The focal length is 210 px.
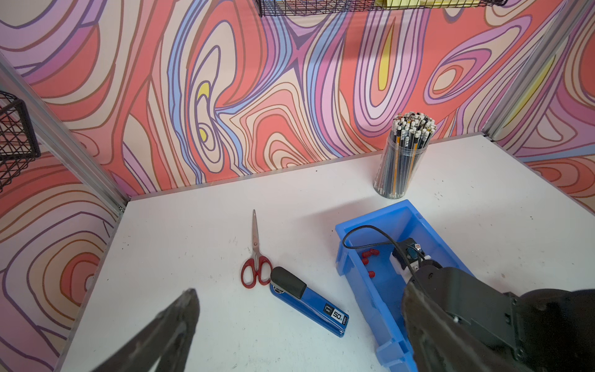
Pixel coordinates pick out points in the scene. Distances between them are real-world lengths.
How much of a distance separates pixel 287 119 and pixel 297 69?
4.62 inches

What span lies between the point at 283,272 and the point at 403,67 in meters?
0.543

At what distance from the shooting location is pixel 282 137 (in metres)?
0.585

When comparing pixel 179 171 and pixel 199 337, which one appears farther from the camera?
pixel 179 171

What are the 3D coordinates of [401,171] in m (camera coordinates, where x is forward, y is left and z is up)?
(0.474, -0.234, 0.024)

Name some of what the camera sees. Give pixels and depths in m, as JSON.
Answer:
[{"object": "white table", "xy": [192, 241], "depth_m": 0.477}]

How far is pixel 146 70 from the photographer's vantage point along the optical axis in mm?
409

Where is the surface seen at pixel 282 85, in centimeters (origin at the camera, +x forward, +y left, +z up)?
(49.4, 3.8, 21.8)

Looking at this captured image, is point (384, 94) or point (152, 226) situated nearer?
point (152, 226)

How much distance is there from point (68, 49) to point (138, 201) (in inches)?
13.12

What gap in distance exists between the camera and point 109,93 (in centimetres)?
41.6

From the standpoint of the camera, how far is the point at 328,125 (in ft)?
1.940

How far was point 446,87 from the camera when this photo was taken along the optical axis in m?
0.595

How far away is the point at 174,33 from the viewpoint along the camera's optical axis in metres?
0.386

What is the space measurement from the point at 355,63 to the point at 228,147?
14.86 inches

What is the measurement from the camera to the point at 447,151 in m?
0.650

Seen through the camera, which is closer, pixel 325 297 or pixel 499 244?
pixel 325 297

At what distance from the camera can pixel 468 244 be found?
0.447 metres
